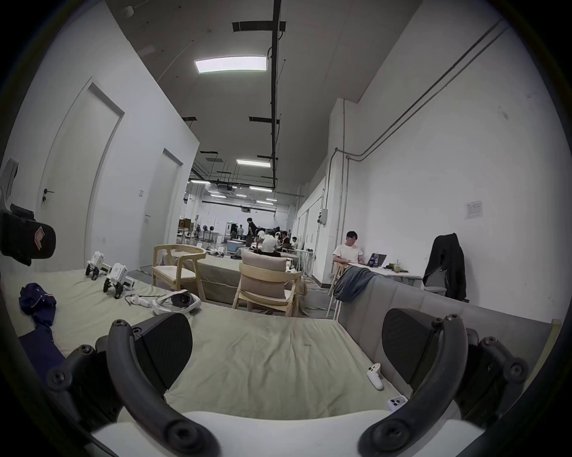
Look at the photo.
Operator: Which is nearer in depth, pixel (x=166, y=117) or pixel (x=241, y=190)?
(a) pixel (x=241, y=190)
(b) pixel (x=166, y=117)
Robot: (b) pixel (x=166, y=117)
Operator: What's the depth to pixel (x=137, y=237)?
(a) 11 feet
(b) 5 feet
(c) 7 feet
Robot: (c) 7 feet
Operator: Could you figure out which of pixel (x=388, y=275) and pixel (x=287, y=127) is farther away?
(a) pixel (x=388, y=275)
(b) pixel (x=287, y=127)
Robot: (b) pixel (x=287, y=127)
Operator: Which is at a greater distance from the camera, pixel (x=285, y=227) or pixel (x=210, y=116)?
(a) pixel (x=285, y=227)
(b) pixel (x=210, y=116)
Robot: (a) pixel (x=285, y=227)
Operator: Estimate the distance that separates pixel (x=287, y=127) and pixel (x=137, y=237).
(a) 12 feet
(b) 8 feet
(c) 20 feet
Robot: (c) 20 feet
